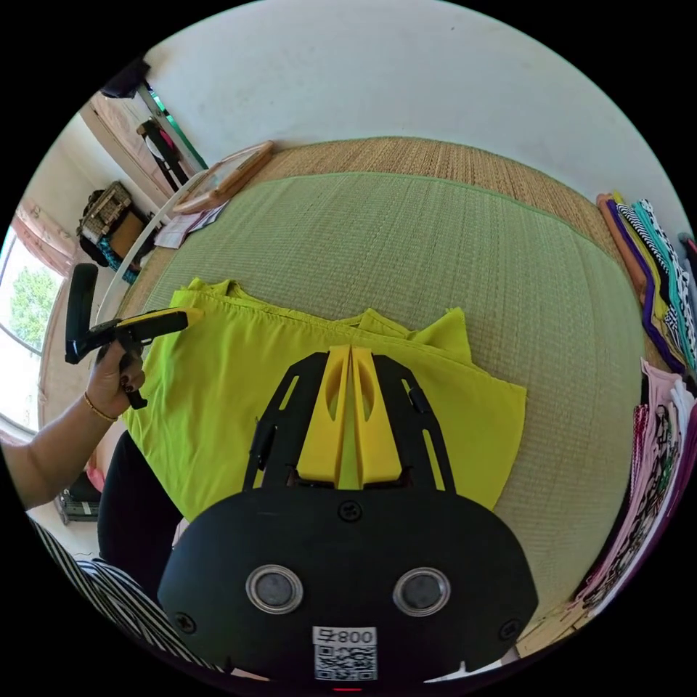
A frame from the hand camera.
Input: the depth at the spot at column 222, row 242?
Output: Maybe 388 millimetres.
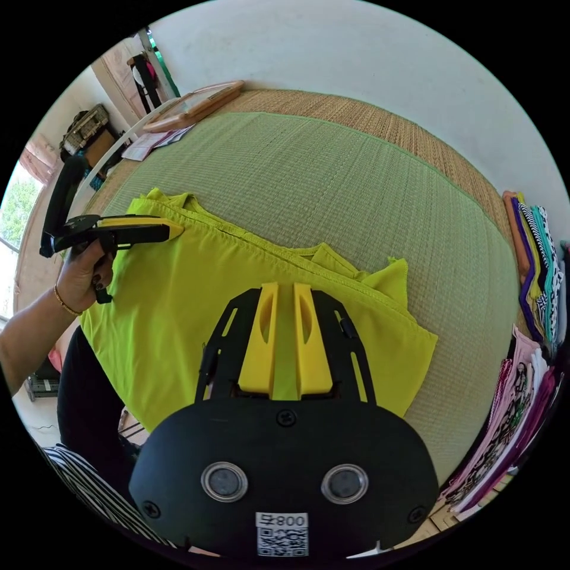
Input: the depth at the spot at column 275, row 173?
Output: Maybe 249 millimetres.
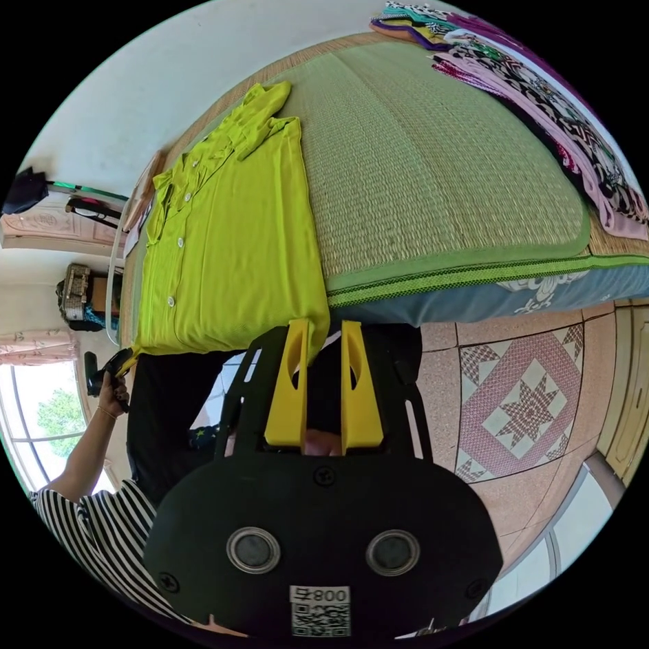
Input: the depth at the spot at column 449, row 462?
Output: Maybe 577 millimetres.
